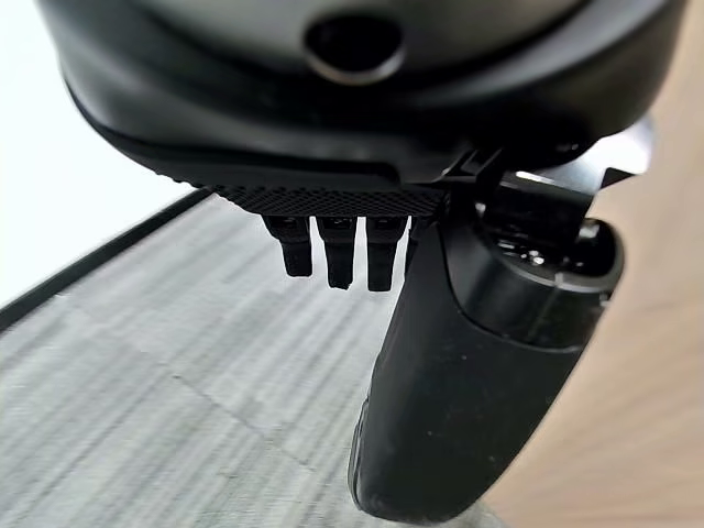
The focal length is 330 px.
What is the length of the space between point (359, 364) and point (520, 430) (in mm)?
562

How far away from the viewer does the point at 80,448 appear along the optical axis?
501 millimetres

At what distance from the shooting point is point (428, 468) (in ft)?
0.250

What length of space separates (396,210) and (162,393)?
629 mm

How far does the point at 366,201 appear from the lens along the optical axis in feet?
0.249

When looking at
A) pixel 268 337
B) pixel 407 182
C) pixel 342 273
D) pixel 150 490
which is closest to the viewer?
pixel 407 182

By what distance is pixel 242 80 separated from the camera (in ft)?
0.154

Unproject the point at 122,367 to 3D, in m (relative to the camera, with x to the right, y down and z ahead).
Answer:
(-0.426, 0.157, 0.581)

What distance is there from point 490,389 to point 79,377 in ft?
2.399

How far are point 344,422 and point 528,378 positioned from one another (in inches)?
21.14

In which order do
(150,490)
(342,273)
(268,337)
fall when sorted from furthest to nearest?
1. (268,337)
2. (150,490)
3. (342,273)

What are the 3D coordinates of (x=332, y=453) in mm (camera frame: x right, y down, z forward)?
(-55, 272, 516)

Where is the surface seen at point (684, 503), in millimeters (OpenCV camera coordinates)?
(211, 151, 219)

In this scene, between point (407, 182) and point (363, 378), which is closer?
point (407, 182)

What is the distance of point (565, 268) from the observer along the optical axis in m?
0.055

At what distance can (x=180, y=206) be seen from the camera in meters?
0.850

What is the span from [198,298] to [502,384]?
72.4 cm

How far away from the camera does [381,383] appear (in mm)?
79

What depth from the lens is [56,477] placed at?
0.474 metres

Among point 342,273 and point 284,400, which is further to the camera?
point 284,400

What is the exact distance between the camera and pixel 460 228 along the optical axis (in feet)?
0.187

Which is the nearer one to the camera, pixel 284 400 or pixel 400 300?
pixel 400 300

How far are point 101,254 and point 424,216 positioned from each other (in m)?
0.861
